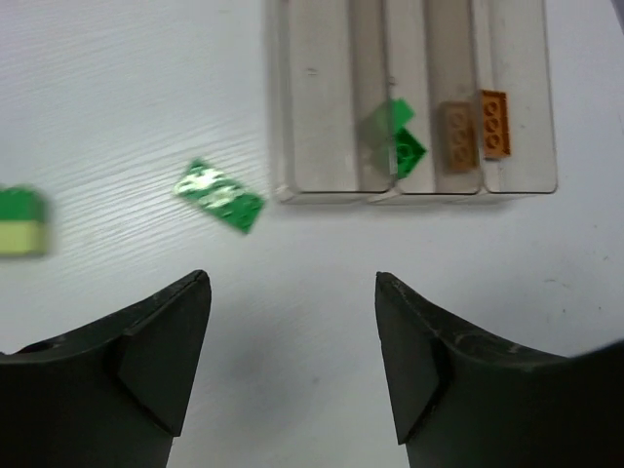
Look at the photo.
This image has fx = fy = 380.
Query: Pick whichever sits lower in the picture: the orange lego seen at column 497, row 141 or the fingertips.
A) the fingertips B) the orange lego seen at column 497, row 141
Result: A
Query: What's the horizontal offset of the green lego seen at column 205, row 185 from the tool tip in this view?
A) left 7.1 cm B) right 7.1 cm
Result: A
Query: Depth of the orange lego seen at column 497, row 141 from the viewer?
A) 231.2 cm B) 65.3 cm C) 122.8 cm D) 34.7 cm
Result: D
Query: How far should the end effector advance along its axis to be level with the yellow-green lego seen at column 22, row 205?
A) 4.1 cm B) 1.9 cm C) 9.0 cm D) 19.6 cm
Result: C
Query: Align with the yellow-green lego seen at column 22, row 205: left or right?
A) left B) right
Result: A
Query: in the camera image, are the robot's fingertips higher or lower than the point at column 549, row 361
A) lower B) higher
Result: B
